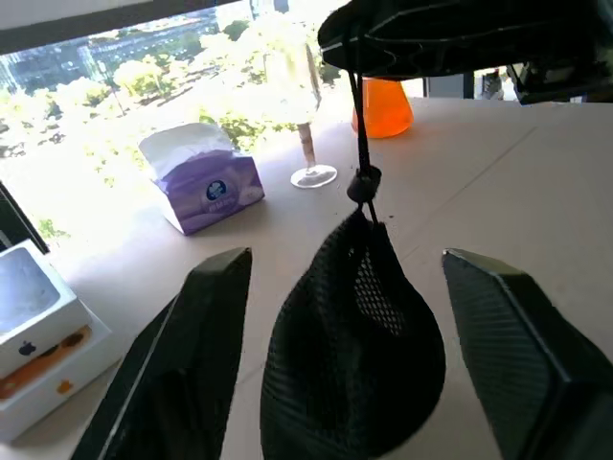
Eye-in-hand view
I'd like to know the distance between point (x=297, y=56) and point (x=46, y=403). Measure in centimetres.
Answer: 42.8
Tell which is farther away: point (x=557, y=328) or point (x=297, y=56).
Answer: point (x=297, y=56)
Please estimate how far point (x=235, y=326) lies from point (x=448, y=209). Measure in centimetres.
Answer: 36.2
How far away does point (x=235, y=326) sit from the point where this was shot? Measure in centimetres.
Answer: 8.0
Quick one: point (x=448, y=209) or point (x=60, y=365), which is farther out from the camera?
Answer: point (x=448, y=209)
Which of point (x=228, y=238) and point (x=46, y=403) is at the front, depth-wise?
Answer: point (x=46, y=403)
Report the point-to-point distance between point (x=557, y=328) and point (x=228, y=238). Measure in centimetres.
Answer: 40.7
